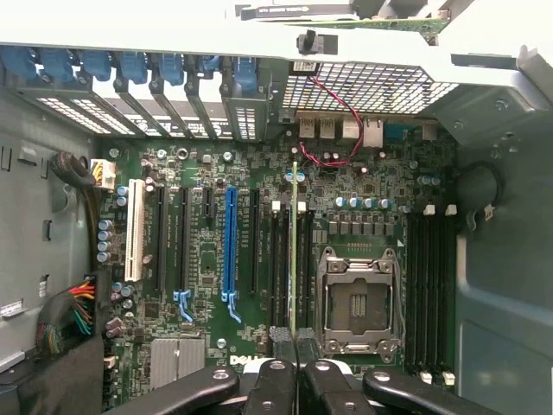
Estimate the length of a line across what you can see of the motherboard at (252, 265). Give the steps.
Real size ≈ 26.5 cm
Edge pixels: (110, 273), (407, 257)
Size in the image = sqrt((407 - 110)^2 + (273 - 257)^2) = 297 px
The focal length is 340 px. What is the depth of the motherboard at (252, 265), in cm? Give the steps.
Distance from the camera = focal length * real size / size in the image = 340 * 26.5 / 297 = 30.3 cm
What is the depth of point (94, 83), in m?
0.195
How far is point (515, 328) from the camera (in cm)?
24.1
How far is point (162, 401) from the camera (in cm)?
7.7
